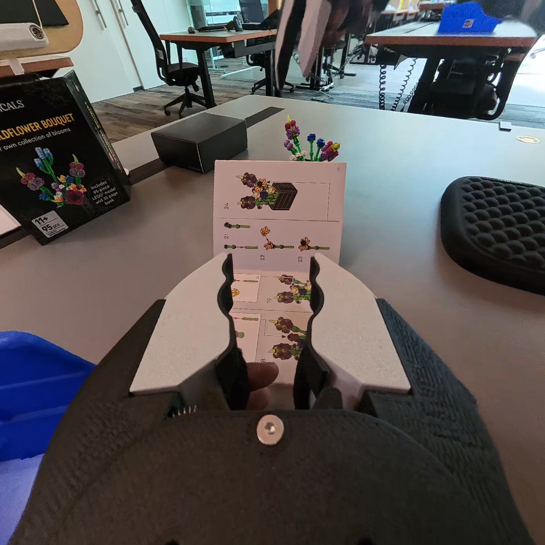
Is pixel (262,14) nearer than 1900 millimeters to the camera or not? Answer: No
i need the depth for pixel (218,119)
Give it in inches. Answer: 15.7 inches
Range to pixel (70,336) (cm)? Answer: 18.3 centimeters
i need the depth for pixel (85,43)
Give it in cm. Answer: 320.4 centimeters
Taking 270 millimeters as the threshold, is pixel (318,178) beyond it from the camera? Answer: No
